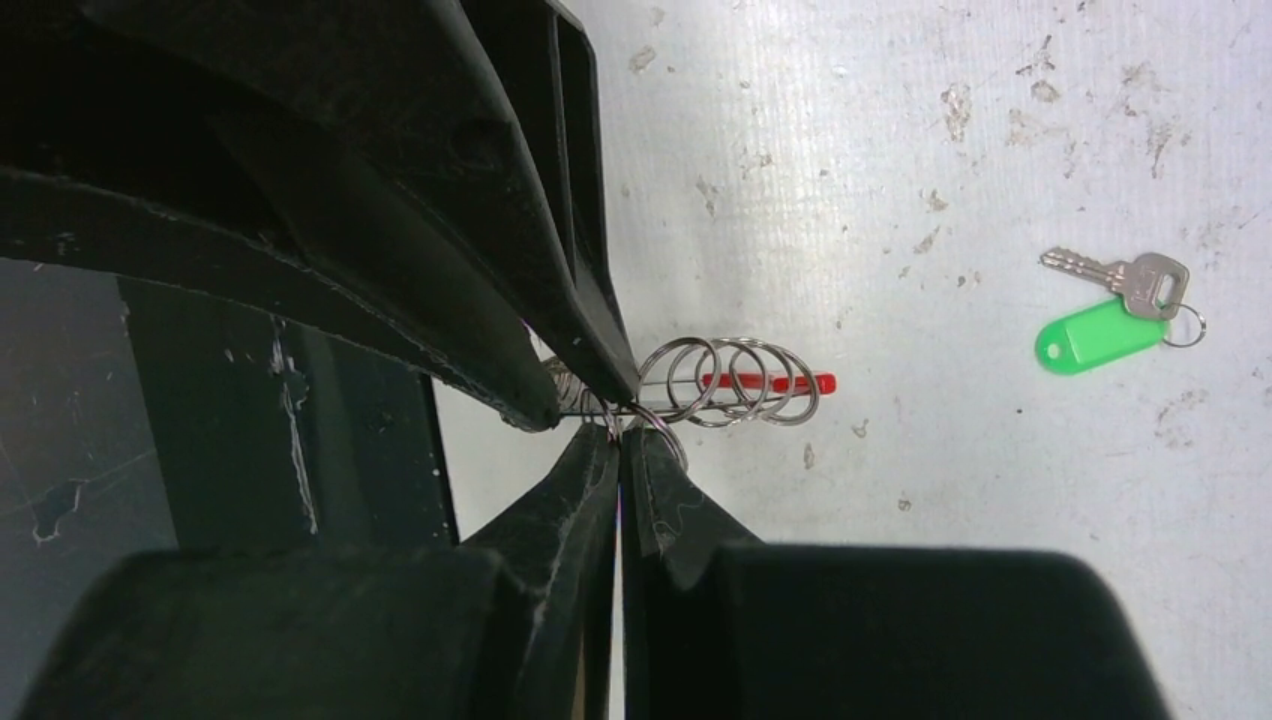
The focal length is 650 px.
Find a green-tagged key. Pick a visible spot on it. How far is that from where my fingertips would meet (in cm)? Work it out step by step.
Where the fingertips would meet: pixel (618, 438), depth: about 14.9 cm
Green-tagged key: pixel (1101, 333), depth: about 25.2 cm
Forward = object depth - fingertip depth = 25.2 - 14.9 = 10.3 cm
Right of the fingertips: about 18.7 cm
Down from the fingertips: about -2.8 cm
Straight-line distance = sqrt(forward^2 + right^2 + down^2) = sqrt(10.3^2 + 18.7^2 + (-2.8)^2) = 21.5 cm
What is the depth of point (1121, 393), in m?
0.257
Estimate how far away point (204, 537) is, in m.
0.304
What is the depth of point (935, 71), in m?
0.247
